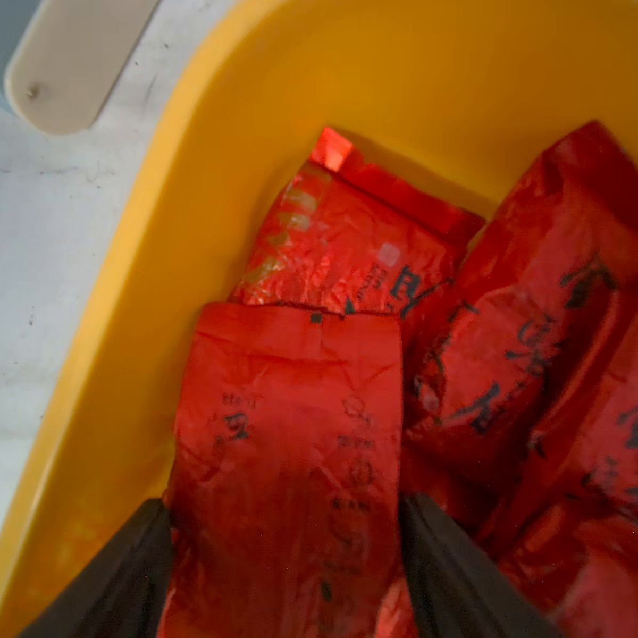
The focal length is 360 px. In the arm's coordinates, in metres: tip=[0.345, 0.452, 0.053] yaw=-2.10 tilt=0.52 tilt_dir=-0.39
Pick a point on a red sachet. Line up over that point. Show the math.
Red sachet: pixel (284, 481)
Where the gripper would land: (285, 515)
Offset right in the image ≈ 0.000 m
Offset up in the image ≈ 0.013 m
Image right, in the arm's axes = (cos(yaw), sin(yaw)) = (cos(-2.10), sin(-2.10)) = (-0.505, -0.863)
Image up, in the arm's axes = (-sin(yaw), cos(yaw)) = (0.863, -0.505)
Move = offset right · image right + offset up · image up = 0.000 · (-0.505, -0.863) + 0.013 · (0.863, -0.505) = (0.011, -0.007) m
Goal = tip + move = (0.345, 0.452) + (0.011, -0.007) = (0.356, 0.445) m
Length of the move = √(0.011² + (-0.007)²) = 0.013 m
Lined up before the move (within 0.02 m)? 0.013 < 0.02, so yes
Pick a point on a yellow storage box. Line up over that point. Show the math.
Yellow storage box: pixel (461, 81)
Where the gripper would land: (285, 515)
Offset right in the image ≈ 0.042 m
Offset up in the image ≈ 0.102 m
Image right, in the arm's axes = (cos(yaw), sin(yaw)) = (cos(-2.10), sin(-2.10)) = (-0.505, -0.863)
Image up, in the arm's axes = (-sin(yaw), cos(yaw)) = (0.863, -0.505)
Move = offset right · image right + offset up · image up = 0.042 · (-0.505, -0.863) + 0.102 · (0.863, -0.505) = (0.067, -0.088) m
Goal = tip + move = (0.345, 0.452) + (0.067, -0.088) = (0.412, 0.364) m
Length of the move = √(0.067² + (-0.088)²) = 0.111 m
Lined up before the move (within 0.02 m)? 0.111 ≥ 0.02, so no
